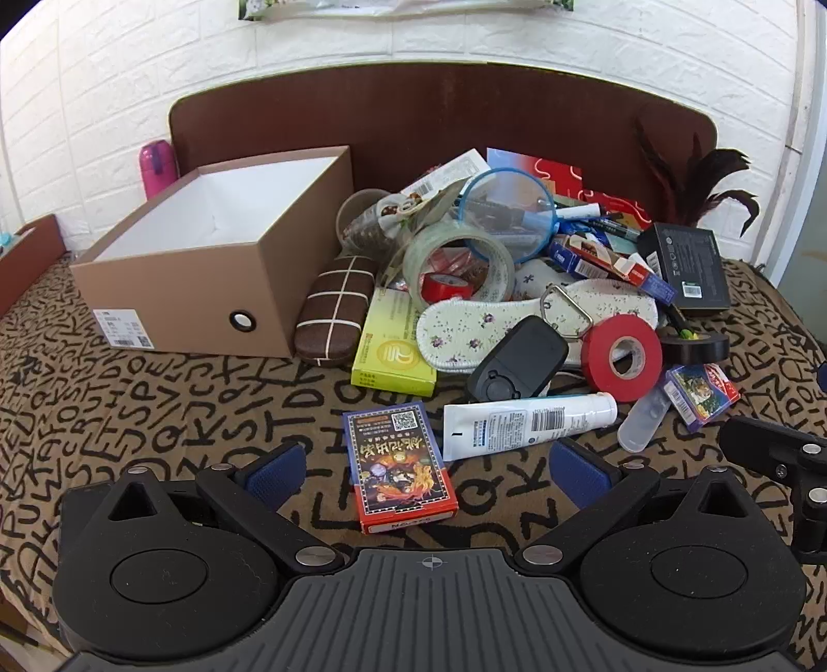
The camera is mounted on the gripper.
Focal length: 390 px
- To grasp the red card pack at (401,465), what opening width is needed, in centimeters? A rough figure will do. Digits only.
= 6
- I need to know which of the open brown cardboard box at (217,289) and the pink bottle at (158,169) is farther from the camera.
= pink bottle
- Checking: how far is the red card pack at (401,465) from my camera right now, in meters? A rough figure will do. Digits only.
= 0.24
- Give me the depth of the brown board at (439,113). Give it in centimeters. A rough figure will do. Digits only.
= 44
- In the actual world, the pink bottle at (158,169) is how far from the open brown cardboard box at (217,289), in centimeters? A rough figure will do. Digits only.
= 38
